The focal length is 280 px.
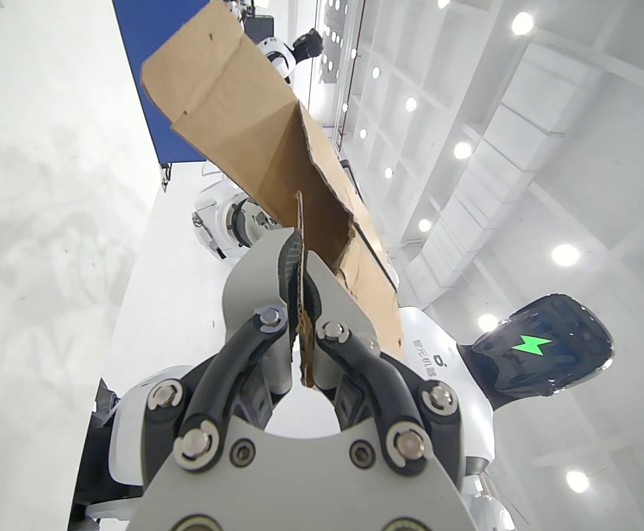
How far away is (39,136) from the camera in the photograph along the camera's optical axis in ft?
0.82

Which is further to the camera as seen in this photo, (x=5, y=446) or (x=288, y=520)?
(x=5, y=446)

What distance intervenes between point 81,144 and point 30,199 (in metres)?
0.13

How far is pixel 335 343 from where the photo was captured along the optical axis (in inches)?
3.42

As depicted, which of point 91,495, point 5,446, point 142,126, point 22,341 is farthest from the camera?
point 142,126

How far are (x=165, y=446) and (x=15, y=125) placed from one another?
0.34 m

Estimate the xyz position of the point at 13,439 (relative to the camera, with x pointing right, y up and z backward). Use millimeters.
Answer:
(-252, -144, -195)

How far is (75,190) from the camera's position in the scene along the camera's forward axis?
30.8 cm

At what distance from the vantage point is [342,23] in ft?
19.92

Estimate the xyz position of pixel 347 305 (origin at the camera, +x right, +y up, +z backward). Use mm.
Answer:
(9, -14, -103)

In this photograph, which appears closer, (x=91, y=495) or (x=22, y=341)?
(x=22, y=341)

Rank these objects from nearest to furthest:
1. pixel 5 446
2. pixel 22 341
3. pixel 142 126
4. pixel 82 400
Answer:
pixel 5 446, pixel 22 341, pixel 82 400, pixel 142 126

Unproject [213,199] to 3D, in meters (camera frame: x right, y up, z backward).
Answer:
(-0.142, 0.087, -0.359)

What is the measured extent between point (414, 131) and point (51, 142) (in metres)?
5.68

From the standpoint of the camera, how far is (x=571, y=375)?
496 millimetres

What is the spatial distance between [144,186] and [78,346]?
341 mm

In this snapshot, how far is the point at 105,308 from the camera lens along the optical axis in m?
0.36

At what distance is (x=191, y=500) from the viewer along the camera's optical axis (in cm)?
5.0

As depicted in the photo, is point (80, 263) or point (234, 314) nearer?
point (234, 314)

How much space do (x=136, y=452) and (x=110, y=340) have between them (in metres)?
0.19

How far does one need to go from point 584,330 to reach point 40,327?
770 mm

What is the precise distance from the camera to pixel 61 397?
26.0 cm

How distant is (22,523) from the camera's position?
186mm
